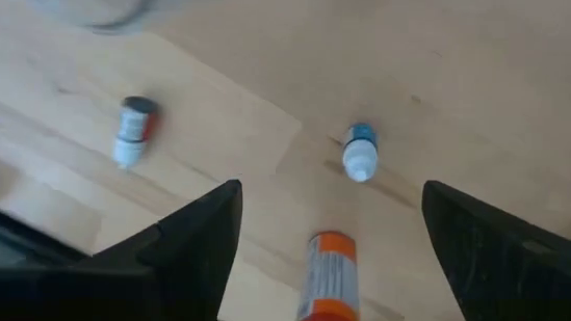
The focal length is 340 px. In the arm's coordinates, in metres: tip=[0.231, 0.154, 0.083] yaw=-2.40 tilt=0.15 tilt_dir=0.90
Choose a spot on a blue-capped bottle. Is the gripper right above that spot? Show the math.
Blue-capped bottle: pixel (359, 152)
Spot straight below the gripper: (350, 107)
Error right in the image ≈ 0.006 m
Error up in the image ≈ -0.015 m
Image right, in the arm's axes = (cos(yaw), sin(yaw)) = (cos(-2.40), sin(-2.40)) = (-0.737, -0.675)
Image up, in the arm's axes = (-sin(yaw), cos(yaw)) = (0.675, -0.737)
Move = error right * image right + error up * image up = 0.006 * (-0.737, -0.675) + (-0.015) * (0.675, -0.737) = (-0.015, 0.007) m
New position = tip + move = (0.231, 0.154) + (-0.015, 0.007) = (0.216, 0.161) m
Distance to move = sqrt((-0.015)^2 + 0.007^2) = 0.017 m
Lined up (within 0.02 m)? 0.017 < 0.02, so yes
